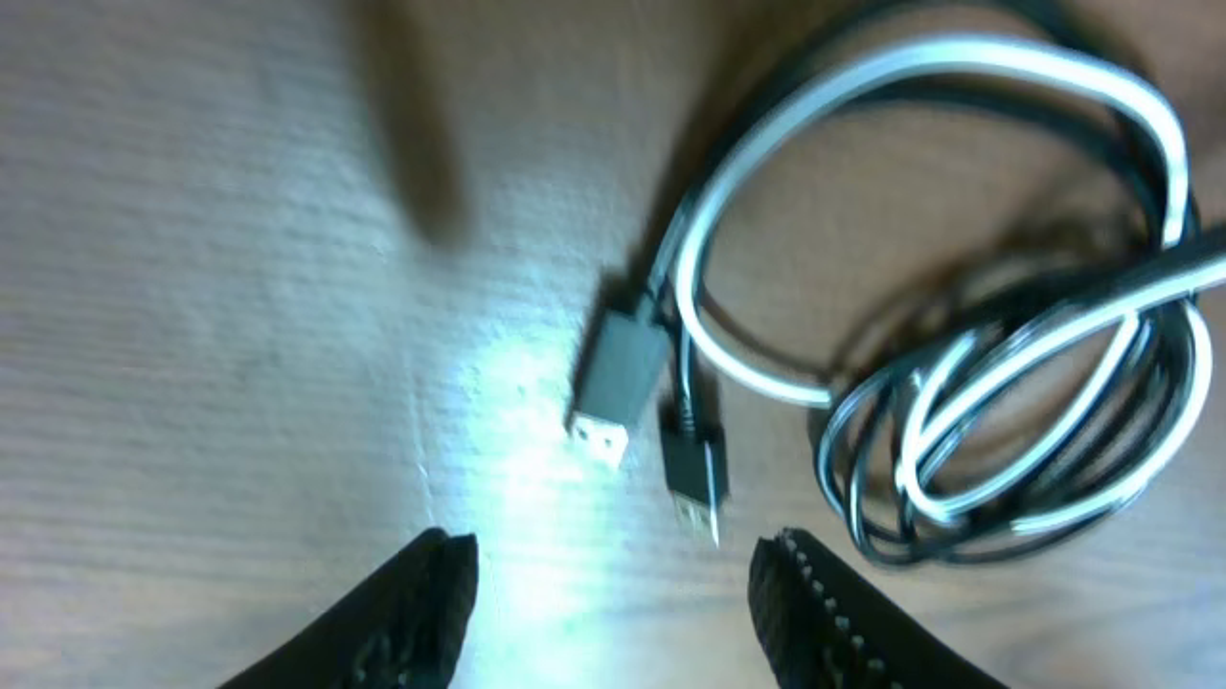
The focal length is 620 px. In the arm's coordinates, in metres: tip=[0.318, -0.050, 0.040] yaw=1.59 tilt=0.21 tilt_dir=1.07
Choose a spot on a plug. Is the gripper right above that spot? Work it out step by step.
Plug: at (627, 351)
Spot straight below the gripper: (572, 375)
Gap right in the image ≈ 0.012 m
Gap up in the image ≈ 0.007 m
Image right, in the arm's axes = (cos(yaw), sin(yaw)) = (cos(1.59), sin(1.59)) = (-0.019, 1.000)
Image up, in the arm's axes = (-sin(yaw), cos(yaw)) = (-1.000, -0.019)
Move = gap right × image right + gap up × image up = 0.012 × (-0.019, 1.000) + 0.007 × (-1.000, -0.019) = (-0.007, 0.012) m
New position = tip + move = (0.318, -0.050) + (-0.007, 0.012) = (0.311, -0.038) m
Length of the move = √((-0.007)² + 0.012²) = 0.014 m
Lined up (within 0.02 m)? 0.014 < 0.02, so yes
